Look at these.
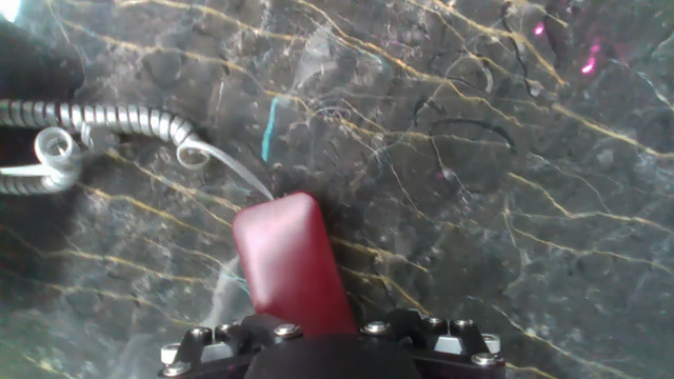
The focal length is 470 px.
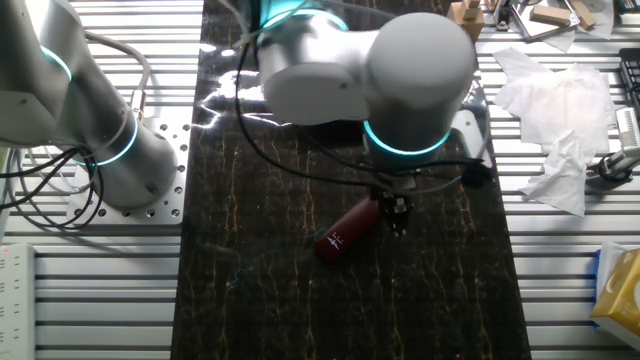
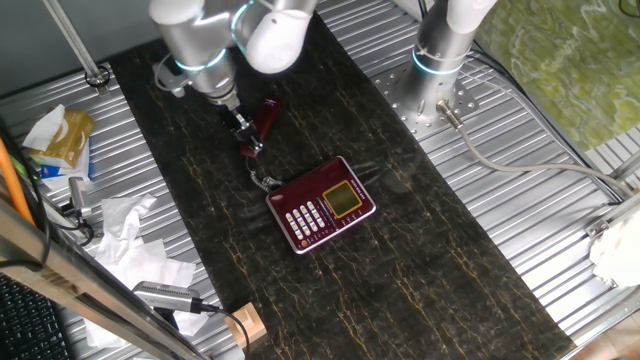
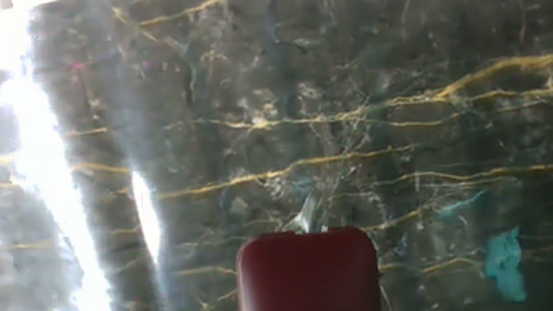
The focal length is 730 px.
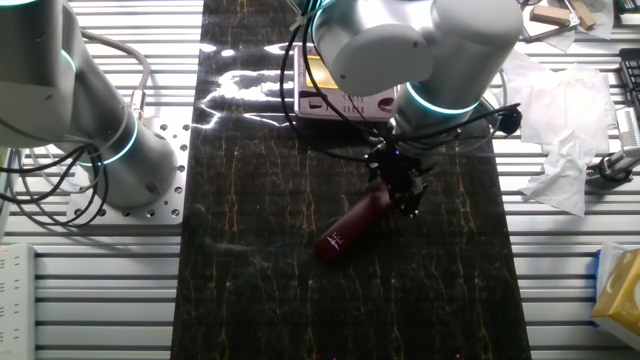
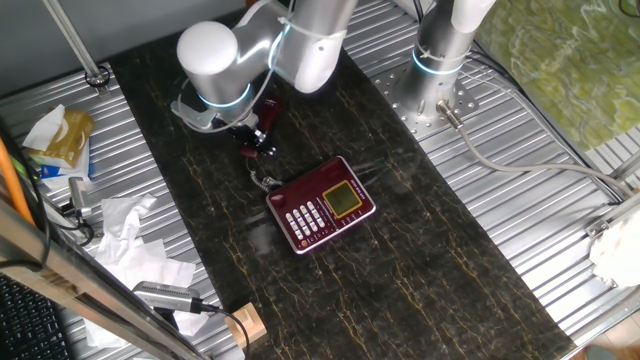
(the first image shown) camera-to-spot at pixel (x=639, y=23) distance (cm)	23
